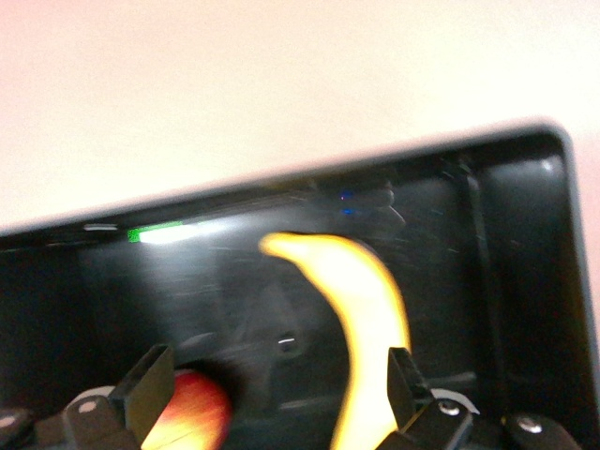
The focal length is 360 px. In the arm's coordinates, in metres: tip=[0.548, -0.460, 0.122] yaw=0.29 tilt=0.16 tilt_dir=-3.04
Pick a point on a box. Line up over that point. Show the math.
Box: at (524, 281)
Where the gripper would land: (312, 302)
Error right in the picture: about 0.135 m
Error up in the picture: about 0.025 m
Picture right, in the arm's axes = (cos(yaw), sin(yaw)) = (cos(0.29), sin(0.29)) = (0.958, 0.286)
Picture up, in the arm's axes = (-sin(yaw), cos(yaw)) = (-0.286, 0.958)
Move = error right * picture right + error up * picture up = 0.135 * (0.958, 0.286) + 0.025 * (-0.286, 0.958) = (0.122, 0.063) m
Target = tip + move = (0.548, -0.460) + (0.122, 0.063) = (0.670, -0.397) m
Distance to move = sqrt(0.122^2 + 0.063^2) = 0.137 m
Lined up to begin with (within 0.02 m)? 0.137 >= 0.02, so no
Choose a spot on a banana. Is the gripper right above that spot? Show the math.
Banana: at (366, 309)
Where the gripper would land: (312, 302)
Error right in the picture: about 0.039 m
Error up in the picture: about 0.006 m
Picture right, in the arm's axes = (cos(yaw), sin(yaw)) = (cos(0.29), sin(0.29)) = (0.958, 0.286)
Picture up, in the arm's axes = (-sin(yaw), cos(yaw)) = (-0.286, 0.958)
Move = error right * picture right + error up * picture up = 0.039 * (0.958, 0.286) + 0.006 * (-0.286, 0.958) = (0.036, 0.017) m
Target = tip + move = (0.548, -0.460) + (0.036, 0.017) = (0.584, -0.443) m
Distance to move = sqrt(0.036^2 + 0.017^2) = 0.040 m
Lined up (within 0.02 m)? 0.040 >= 0.02, so no
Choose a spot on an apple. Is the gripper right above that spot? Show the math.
Apple: at (193, 412)
Where the gripper would land: (312, 302)
Error right in the picture: about -0.075 m
Error up in the picture: about -0.064 m
Picture right, in the arm's axes = (cos(yaw), sin(yaw)) = (cos(0.29), sin(0.29)) = (0.958, 0.286)
Picture up, in the arm's axes = (-sin(yaw), cos(yaw)) = (-0.286, 0.958)
Move = error right * picture right + error up * picture up = -0.075 * (0.958, 0.286) + (-0.064) * (-0.286, 0.958) = (-0.054, -0.083) m
Target = tip + move = (0.548, -0.460) + (-0.054, -0.083) = (0.494, -0.543) m
Distance to move = sqrt((-0.054)^2 + (-0.083)^2) = 0.099 m
Lined up (within 0.02 m)? 0.099 >= 0.02, so no
